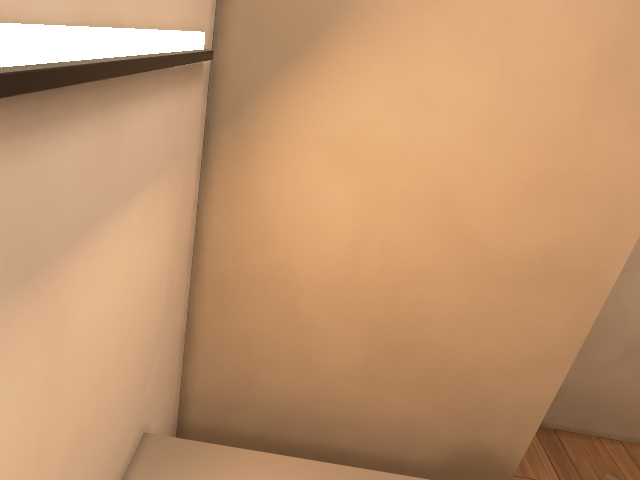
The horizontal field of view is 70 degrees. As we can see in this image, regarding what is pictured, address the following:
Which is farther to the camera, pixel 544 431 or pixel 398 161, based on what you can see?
pixel 544 431

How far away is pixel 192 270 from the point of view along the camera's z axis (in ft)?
3.704

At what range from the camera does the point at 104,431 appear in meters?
0.720

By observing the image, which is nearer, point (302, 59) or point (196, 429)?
point (302, 59)

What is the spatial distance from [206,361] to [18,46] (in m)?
1.020

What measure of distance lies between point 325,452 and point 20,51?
4.284ft

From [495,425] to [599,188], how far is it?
715 millimetres

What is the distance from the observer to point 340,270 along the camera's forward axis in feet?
3.666

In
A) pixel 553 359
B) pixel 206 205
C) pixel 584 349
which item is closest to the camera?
pixel 206 205

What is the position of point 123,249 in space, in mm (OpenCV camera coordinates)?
(-280, 14, 653)

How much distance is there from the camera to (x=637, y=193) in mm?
1019

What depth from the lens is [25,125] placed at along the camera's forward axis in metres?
0.380

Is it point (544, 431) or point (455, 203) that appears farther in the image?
point (544, 431)

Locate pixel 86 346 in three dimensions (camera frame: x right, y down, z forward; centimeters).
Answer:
(-30.1, 13.7, 58.9)

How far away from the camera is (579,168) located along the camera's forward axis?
100.0 cm

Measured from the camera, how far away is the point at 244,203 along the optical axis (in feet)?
3.458

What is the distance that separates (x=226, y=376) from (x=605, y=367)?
2.097 m

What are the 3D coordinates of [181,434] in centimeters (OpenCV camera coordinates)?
(-41.0, 57.5, 135.3)

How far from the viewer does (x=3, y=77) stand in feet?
1.023

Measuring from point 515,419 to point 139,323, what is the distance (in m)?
1.064

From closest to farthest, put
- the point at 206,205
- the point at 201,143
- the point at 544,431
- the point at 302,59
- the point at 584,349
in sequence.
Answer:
the point at 302,59
the point at 201,143
the point at 206,205
the point at 584,349
the point at 544,431

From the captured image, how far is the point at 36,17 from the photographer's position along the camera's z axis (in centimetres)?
36.8

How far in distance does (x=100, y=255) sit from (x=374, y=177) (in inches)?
24.27
